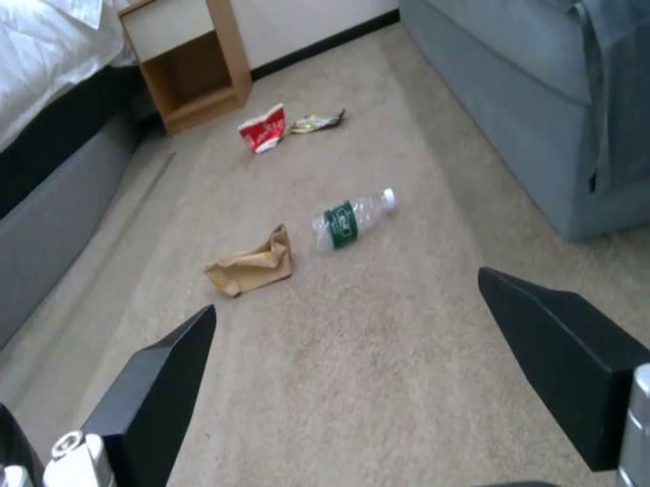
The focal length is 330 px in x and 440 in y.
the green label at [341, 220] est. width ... 5.3 cm.
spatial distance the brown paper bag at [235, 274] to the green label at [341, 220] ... 22.5 cm.
